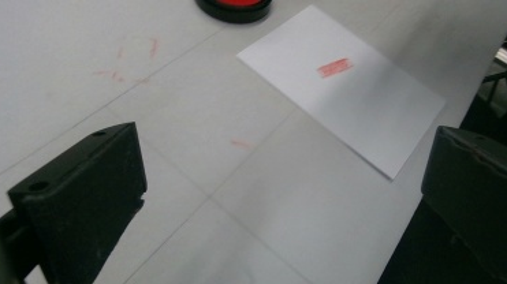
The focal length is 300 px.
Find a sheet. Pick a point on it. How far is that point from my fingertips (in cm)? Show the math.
Where the fingertips would meet: at (276, 151), depth ≈ 10.8 cm
Sheet: at (355, 103), depth ≈ 23.2 cm
Forward = object depth − fingertip depth = 23.2 − 10.8 = 12.4 cm
Right of the fingertips ≈ 6.8 cm
Down from the fingertips ≈ -4.3 cm
Total distance = √(forward² + right² + down²) = √(12.4² + 6.8² + (-4.3)²) = 14.8 cm
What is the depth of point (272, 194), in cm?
18.6
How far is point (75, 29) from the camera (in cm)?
21.5
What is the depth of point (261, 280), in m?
0.162
